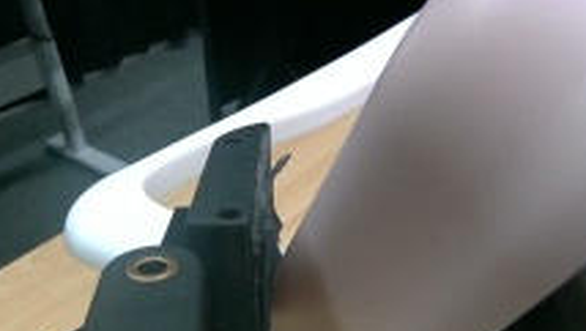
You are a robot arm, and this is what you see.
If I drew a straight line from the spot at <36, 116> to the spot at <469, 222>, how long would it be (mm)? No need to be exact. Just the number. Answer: 2376
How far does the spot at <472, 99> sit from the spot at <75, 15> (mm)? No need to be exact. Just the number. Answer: 2501
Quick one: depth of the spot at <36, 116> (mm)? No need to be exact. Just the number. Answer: 2229
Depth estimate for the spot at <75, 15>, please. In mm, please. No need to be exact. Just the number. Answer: 2342
